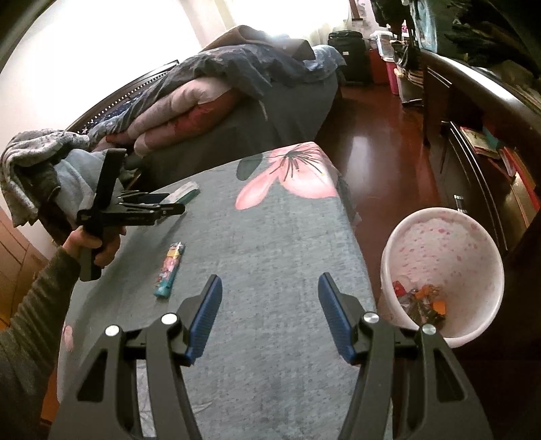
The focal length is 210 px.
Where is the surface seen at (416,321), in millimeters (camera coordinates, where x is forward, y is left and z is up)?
(346, -323, -215)

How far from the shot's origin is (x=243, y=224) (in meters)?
0.258

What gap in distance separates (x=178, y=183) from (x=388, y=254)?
40.5 centimetres

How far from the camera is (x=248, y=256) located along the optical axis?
0.223m

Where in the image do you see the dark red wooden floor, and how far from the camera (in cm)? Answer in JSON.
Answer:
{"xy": [382, 142], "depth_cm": 116.3}

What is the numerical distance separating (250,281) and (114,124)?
116.1 cm

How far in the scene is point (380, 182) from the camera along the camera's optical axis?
956 millimetres

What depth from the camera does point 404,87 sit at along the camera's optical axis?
1245 mm

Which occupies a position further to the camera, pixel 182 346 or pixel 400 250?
pixel 400 250

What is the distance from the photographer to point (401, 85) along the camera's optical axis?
1.254 metres

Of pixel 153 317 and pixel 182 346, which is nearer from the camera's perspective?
pixel 182 346

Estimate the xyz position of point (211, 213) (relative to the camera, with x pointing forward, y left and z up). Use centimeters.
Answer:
(29.3, 8.7, 1.7)

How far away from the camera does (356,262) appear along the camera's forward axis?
0.590 feet

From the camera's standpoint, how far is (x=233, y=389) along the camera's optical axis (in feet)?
0.438

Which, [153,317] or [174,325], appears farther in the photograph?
[153,317]

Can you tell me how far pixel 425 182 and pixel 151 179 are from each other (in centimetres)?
137.4

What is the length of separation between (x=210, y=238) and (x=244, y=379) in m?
0.174

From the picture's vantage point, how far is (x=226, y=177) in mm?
346
